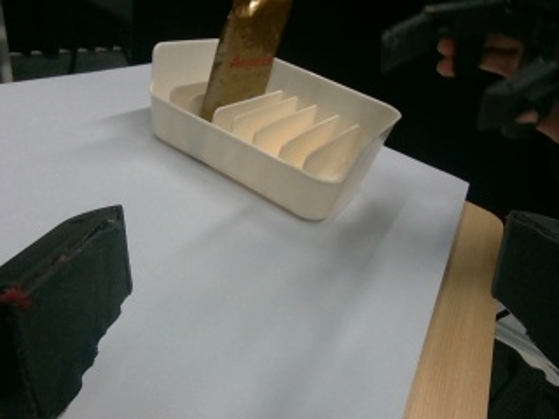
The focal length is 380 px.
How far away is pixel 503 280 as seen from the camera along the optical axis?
85 mm

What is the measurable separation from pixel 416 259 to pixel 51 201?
31.1 cm

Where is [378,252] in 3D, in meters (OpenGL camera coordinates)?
(0.089, -0.038, -0.342)

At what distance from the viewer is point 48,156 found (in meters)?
0.329

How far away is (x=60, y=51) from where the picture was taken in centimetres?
217.2

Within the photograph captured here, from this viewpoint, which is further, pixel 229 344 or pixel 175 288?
pixel 175 288

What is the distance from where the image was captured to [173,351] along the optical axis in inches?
8.37

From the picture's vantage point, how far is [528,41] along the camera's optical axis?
0.237 metres

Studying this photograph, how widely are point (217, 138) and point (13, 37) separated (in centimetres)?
227.0

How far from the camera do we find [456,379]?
0.893 ft

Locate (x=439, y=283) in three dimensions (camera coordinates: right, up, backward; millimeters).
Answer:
(138, -64, -328)

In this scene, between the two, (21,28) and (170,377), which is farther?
(21,28)

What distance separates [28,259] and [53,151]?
0.327m

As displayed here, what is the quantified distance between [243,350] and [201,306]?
0.131 ft

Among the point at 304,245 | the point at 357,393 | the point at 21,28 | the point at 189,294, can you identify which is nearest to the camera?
the point at 357,393

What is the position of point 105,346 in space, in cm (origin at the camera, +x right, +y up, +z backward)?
(-9.5, -7.5, -20.4)

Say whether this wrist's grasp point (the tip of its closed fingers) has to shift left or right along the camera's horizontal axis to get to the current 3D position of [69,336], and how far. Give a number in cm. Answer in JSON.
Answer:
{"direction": "left", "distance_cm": 4.6}

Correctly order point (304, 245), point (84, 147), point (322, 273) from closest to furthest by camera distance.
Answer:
point (322, 273)
point (304, 245)
point (84, 147)

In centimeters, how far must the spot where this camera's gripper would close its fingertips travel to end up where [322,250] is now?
21.3

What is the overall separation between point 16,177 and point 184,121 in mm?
147

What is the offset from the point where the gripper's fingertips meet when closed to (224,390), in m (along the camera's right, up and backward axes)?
(-0.039, -0.091, -0.090)

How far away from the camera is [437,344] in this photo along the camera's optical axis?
0.295m

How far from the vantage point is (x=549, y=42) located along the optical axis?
0.217 meters

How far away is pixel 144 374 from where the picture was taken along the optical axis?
0.649 ft

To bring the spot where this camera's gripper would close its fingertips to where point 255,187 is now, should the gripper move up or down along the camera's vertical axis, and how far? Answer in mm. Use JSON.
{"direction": "up", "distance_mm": 27}

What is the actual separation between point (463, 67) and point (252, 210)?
0.202 metres

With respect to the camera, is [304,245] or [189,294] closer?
[189,294]
